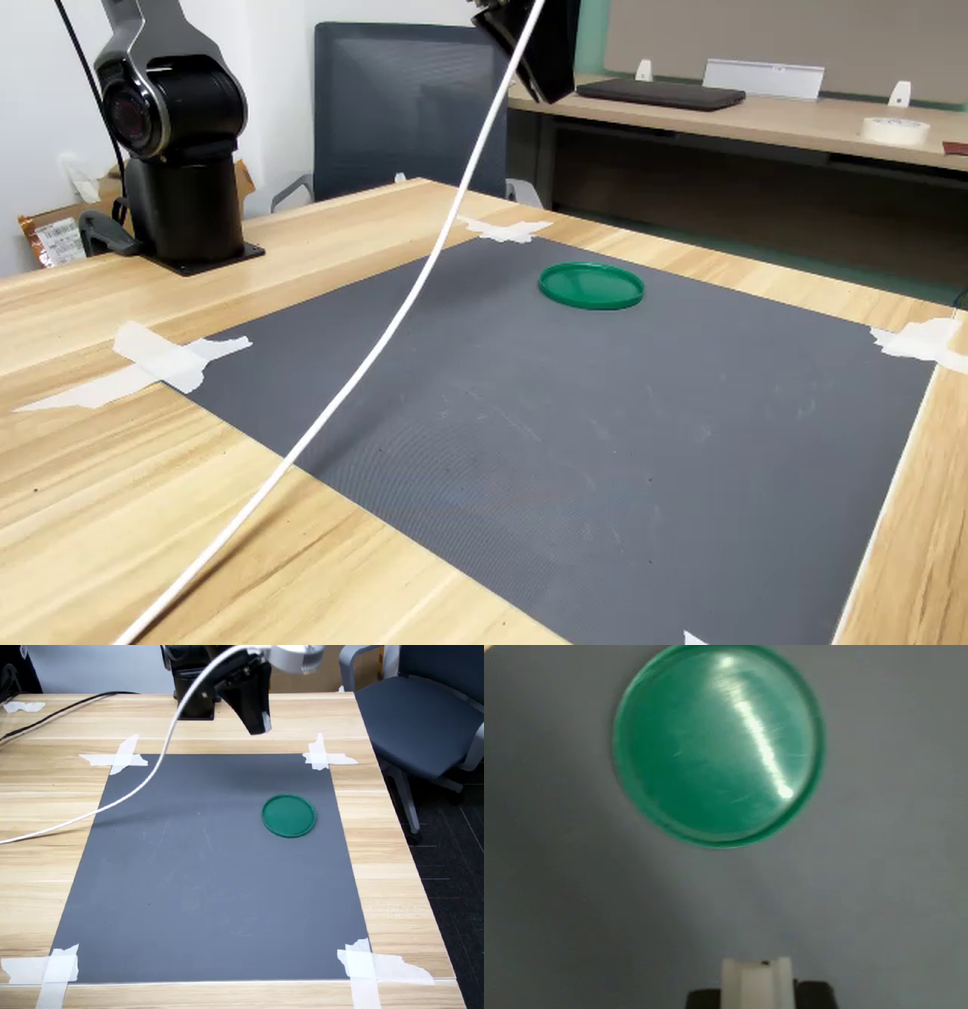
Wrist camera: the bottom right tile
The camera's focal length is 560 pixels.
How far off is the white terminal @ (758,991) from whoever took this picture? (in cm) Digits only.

10.7

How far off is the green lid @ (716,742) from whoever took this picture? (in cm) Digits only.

24.0

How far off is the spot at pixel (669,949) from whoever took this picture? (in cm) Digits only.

25.2

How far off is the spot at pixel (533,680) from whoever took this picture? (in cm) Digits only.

23.7

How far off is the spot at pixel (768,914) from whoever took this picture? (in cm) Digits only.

25.2

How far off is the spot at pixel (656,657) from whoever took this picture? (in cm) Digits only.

23.4

